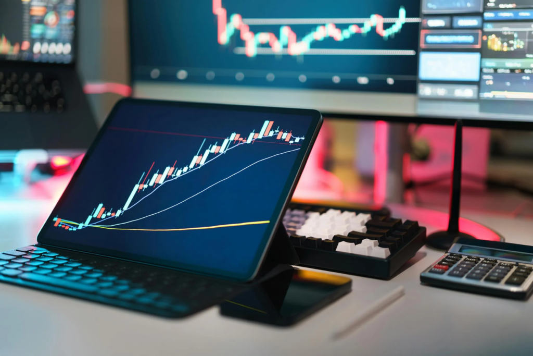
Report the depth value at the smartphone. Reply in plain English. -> Close to 29.7 in.
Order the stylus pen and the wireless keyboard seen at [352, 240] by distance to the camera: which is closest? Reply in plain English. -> Should be the stylus pen.
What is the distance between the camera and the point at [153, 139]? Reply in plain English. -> That's 36.0 in.
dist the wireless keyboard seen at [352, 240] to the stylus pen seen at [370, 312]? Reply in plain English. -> 5.5 in or so.
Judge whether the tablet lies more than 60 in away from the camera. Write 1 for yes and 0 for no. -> 0
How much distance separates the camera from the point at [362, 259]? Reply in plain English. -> 32.8 in from the camera.
